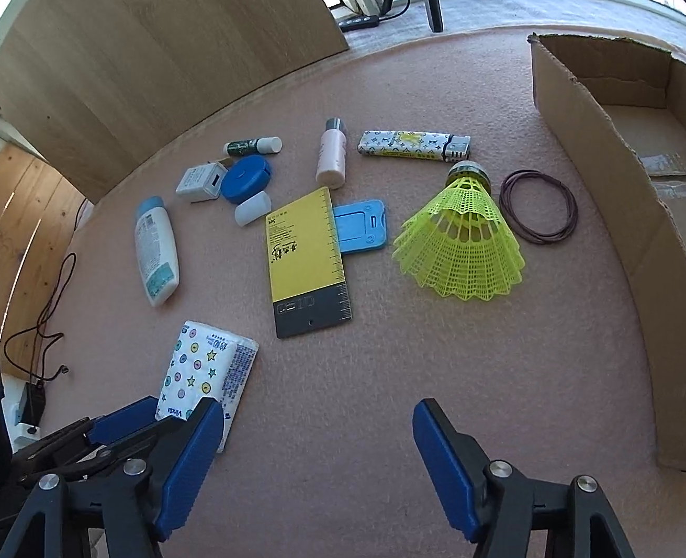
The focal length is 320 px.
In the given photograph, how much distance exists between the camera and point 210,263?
25.4 centimetres

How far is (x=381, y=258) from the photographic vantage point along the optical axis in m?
0.19

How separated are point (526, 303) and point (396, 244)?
7.5 cm

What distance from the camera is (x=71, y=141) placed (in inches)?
14.99

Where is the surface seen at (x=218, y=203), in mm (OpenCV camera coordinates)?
(-116, -74, 286)

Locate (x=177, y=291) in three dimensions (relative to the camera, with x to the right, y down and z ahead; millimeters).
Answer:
(-145, 8, 258)

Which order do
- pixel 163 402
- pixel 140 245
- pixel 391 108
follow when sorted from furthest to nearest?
1. pixel 140 245
2. pixel 391 108
3. pixel 163 402

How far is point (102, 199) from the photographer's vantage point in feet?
1.61

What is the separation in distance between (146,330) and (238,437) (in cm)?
15.2

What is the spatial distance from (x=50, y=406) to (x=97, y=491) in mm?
467

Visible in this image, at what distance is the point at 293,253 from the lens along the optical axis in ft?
0.69

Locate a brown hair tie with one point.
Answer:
(539, 206)

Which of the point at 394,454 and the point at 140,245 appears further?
the point at 140,245

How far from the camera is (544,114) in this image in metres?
0.18

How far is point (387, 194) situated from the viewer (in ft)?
0.69

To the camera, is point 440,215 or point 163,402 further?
point 163,402

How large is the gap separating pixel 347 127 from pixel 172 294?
0.21 metres

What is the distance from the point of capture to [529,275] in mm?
153

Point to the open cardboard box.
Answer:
[655,248]
